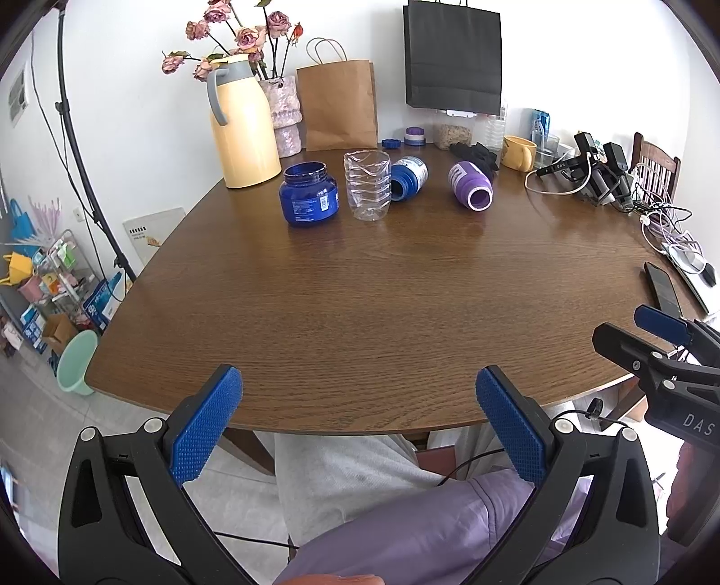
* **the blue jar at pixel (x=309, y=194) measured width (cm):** 8.3
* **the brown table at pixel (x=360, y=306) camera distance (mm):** 285
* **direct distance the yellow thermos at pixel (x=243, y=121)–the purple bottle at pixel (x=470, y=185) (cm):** 43.3
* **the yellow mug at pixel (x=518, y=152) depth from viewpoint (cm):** 54.1
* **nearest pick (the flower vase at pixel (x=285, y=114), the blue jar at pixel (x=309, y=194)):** blue jar
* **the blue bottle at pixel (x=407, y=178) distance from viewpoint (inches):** 16.1
